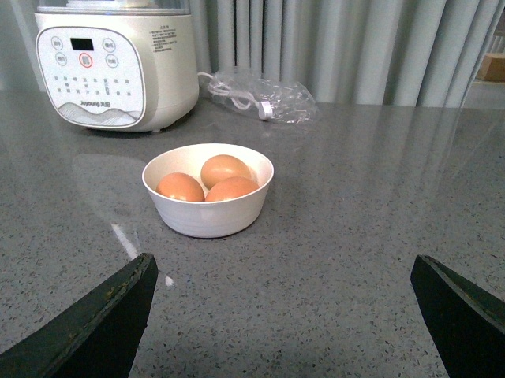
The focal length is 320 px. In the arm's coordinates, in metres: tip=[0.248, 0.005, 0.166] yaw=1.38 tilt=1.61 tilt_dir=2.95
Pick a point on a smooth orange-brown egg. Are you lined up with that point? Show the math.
Smooth orange-brown egg: at (177, 185)
Going straight down, the gripper lands: below the picture
Gap right in the picture: about -0.073 m
Gap up in the picture: about 0.162 m
Picture right, in the arm's axes = (cos(yaw), sin(yaw)) = (cos(1.38), sin(1.38)) = (0.190, 0.982)
Picture up, in the arm's axes = (-sin(yaw), cos(yaw)) = (-0.982, 0.190)
Move = gap right * picture right + gap up * picture up = -0.073 * (0.190, 0.982) + 0.162 * (-0.982, 0.190) = (-0.173, -0.041) m
New position = tip + move = (0.248, 0.005) + (-0.173, -0.041) = (0.075, -0.036) m
Length of the move = sqrt((-0.173)^2 + (-0.041)^2) = 0.178 m
Lined up (within 0.02 m)? 0.178 >= 0.02, so no
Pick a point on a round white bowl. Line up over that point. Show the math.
Round white bowl: at (199, 220)
Going straight down, the gripper lands: below the picture
Gap right in the picture: about -0.052 m
Gap up in the picture: about 0.134 m
Picture right, in the arm's axes = (cos(yaw), sin(yaw)) = (cos(1.38), sin(1.38)) = (0.190, 0.982)
Picture up, in the arm's axes = (-sin(yaw), cos(yaw)) = (-0.982, 0.190)
Move = gap right * picture right + gap up * picture up = -0.052 * (0.190, 0.982) + 0.134 * (-0.982, 0.190) = (-0.141, -0.026) m
New position = tip + move = (0.248, 0.005) + (-0.141, -0.026) = (0.107, -0.021) m
Length of the move = sqrt((-0.141)^2 + (-0.026)^2) = 0.143 m
Lined up before moving (within 0.02 m)? 0.143 >= 0.02, so no
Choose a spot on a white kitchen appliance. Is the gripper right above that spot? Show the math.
White kitchen appliance: at (118, 59)
Going straight down, the gripper lands: below the picture
Gap right in the picture: about -0.181 m
Gap up in the picture: about 0.360 m
Picture right, in the arm's axes = (cos(yaw), sin(yaw)) = (cos(1.38), sin(1.38)) = (0.190, 0.982)
Picture up, in the arm's axes = (-sin(yaw), cos(yaw)) = (-0.982, 0.190)
Move = gap right * picture right + gap up * picture up = -0.181 * (0.190, 0.982) + 0.360 * (-0.982, 0.190) = (-0.388, -0.109) m
New position = tip + move = (0.248, 0.005) + (-0.388, -0.109) = (-0.140, -0.104) m
Length of the move = sqrt((-0.388)^2 + (-0.109)^2) = 0.403 m
Lined up (within 0.02 m)? 0.403 >= 0.02, so no
